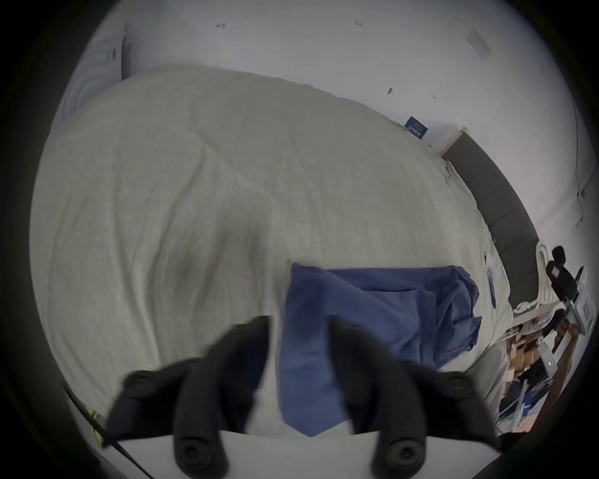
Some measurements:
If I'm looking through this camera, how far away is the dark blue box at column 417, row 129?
Approx. 0.865 m.
